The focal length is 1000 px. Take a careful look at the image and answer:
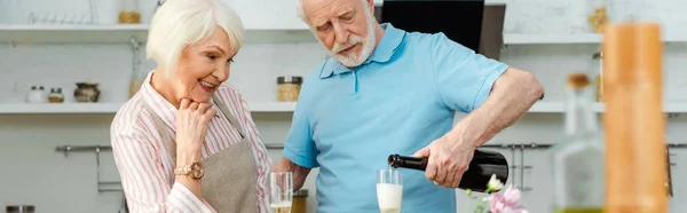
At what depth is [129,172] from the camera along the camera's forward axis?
2.02 metres

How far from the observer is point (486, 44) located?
495 centimetres

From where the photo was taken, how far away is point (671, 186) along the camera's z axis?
5.27 metres

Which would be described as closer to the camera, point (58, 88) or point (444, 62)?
point (444, 62)

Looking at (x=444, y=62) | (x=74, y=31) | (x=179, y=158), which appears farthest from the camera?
(x=74, y=31)

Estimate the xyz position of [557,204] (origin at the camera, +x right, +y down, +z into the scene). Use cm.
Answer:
(16, 7, 73)

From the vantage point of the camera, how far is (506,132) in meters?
5.34

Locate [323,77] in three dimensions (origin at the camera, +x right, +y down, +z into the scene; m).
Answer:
(-0.06, -0.08, 2.78)

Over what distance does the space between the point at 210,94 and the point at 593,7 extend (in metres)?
3.40

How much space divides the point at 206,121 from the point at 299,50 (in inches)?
126

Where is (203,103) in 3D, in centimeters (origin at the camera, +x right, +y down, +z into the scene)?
(-31, -1, 218)

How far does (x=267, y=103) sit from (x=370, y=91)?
7.72 ft

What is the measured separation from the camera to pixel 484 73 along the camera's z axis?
2.49m

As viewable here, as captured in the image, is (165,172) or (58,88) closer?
(165,172)

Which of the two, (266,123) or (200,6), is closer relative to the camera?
(200,6)

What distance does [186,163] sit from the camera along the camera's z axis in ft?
6.75

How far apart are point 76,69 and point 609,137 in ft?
16.1

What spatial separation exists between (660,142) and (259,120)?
15.5 feet

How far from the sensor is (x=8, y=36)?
5.12 meters

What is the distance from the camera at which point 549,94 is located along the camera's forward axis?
5312mm

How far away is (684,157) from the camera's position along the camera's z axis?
17.5 ft

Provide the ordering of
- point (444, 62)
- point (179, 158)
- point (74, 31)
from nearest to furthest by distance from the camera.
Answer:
1. point (179, 158)
2. point (444, 62)
3. point (74, 31)

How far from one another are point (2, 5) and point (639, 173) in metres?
5.04
